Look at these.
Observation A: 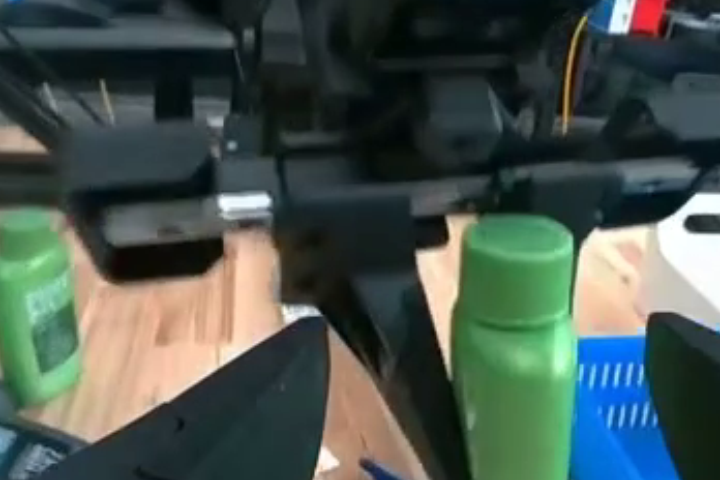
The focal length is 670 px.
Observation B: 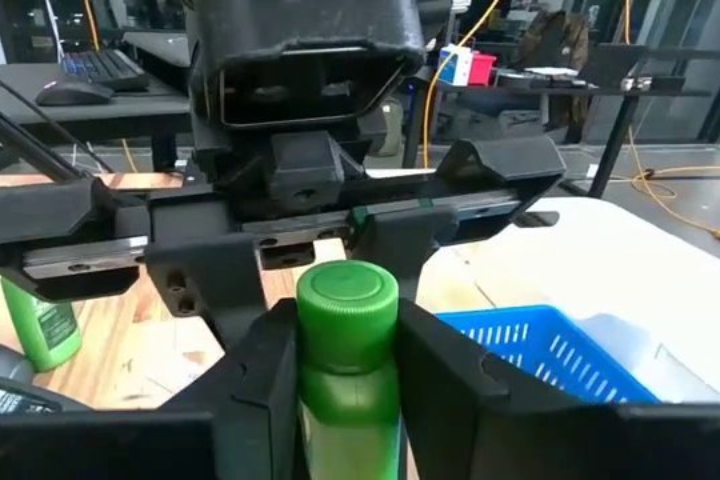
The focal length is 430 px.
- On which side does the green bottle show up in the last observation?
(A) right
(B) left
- B
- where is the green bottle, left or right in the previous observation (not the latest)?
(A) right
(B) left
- A
